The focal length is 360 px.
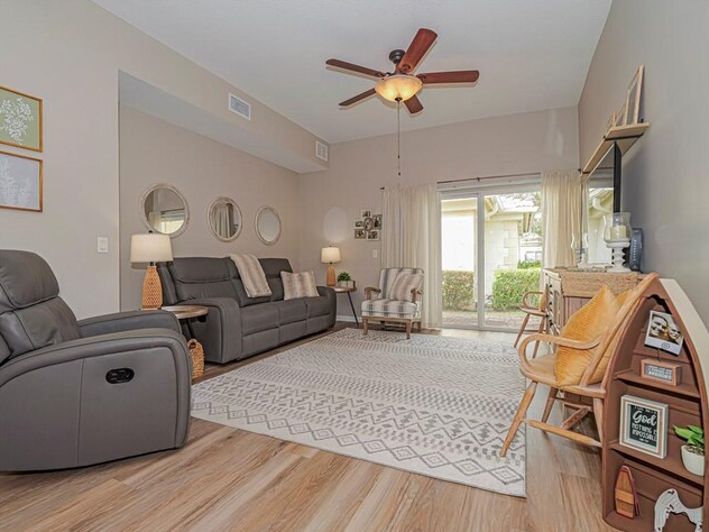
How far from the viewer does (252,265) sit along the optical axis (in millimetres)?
4727

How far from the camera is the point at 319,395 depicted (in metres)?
2.67

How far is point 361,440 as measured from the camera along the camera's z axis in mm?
2009

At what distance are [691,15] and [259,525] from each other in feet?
8.92

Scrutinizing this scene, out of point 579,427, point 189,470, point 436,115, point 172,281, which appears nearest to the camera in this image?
point 189,470

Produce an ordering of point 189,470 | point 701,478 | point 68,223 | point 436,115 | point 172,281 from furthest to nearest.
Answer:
point 436,115 → point 172,281 → point 68,223 → point 189,470 → point 701,478

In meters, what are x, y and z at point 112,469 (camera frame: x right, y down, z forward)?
(-1.18, 0.99, 1.73)

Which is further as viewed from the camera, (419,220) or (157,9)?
(419,220)

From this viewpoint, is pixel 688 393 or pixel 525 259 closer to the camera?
pixel 688 393

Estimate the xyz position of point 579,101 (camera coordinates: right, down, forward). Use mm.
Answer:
(2826, -2064, 4457)

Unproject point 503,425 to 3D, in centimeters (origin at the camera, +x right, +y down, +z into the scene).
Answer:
(91, 98, 216)

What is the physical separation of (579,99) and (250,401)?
16.5 feet

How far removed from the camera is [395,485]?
5.28 feet

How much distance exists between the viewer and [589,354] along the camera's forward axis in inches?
61.6

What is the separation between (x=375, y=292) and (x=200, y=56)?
12.4ft

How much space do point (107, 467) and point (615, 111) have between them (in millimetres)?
4048

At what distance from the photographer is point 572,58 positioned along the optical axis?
11.7 feet

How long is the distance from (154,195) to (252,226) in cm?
162

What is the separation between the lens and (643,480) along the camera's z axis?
1463 mm

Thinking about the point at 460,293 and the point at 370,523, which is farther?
the point at 460,293

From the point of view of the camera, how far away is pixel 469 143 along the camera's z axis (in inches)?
205

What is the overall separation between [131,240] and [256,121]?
2.08 metres

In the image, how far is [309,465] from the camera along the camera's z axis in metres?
1.78
